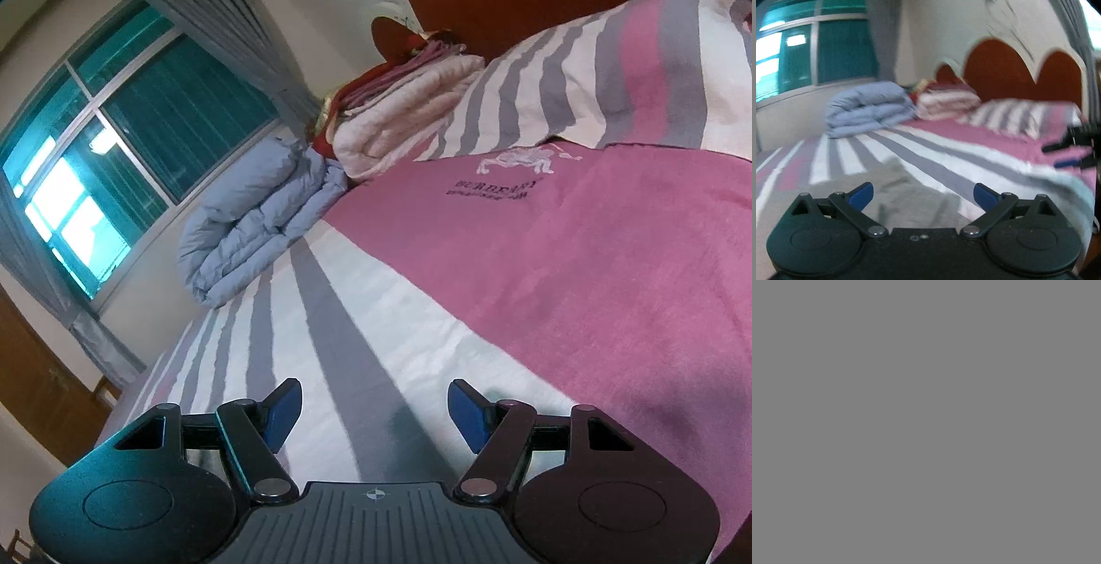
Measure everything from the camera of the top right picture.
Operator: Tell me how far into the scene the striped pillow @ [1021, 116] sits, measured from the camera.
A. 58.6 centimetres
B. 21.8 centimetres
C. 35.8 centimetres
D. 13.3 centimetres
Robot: A
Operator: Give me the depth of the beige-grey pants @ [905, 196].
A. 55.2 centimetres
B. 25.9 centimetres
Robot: B
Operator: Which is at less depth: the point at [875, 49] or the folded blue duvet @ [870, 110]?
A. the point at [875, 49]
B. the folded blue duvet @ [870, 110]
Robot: B
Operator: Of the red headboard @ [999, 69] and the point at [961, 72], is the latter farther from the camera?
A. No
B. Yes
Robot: B
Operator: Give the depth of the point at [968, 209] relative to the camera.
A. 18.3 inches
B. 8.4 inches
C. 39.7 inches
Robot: B
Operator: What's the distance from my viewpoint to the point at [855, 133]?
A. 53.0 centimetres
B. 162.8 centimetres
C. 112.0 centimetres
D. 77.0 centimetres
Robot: D
